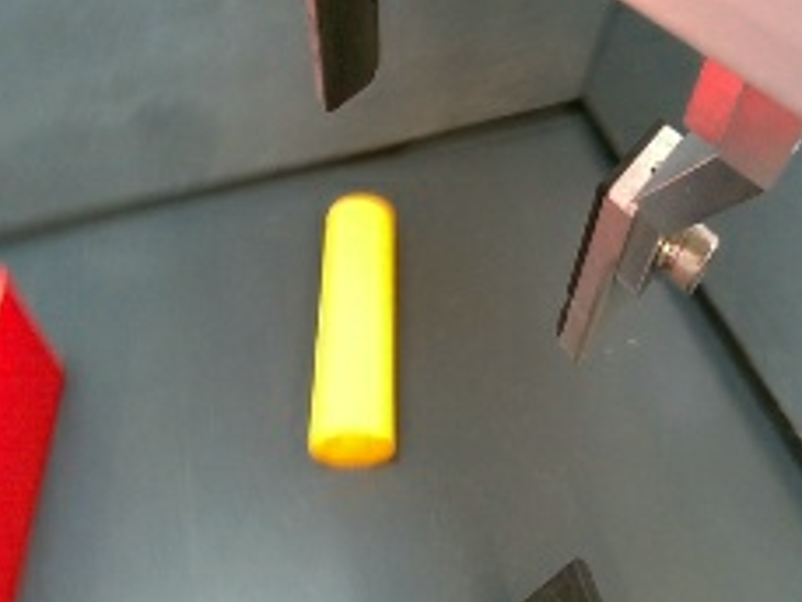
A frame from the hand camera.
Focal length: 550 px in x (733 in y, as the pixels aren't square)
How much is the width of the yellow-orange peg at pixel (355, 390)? Around 32 millimeters, I'd say.
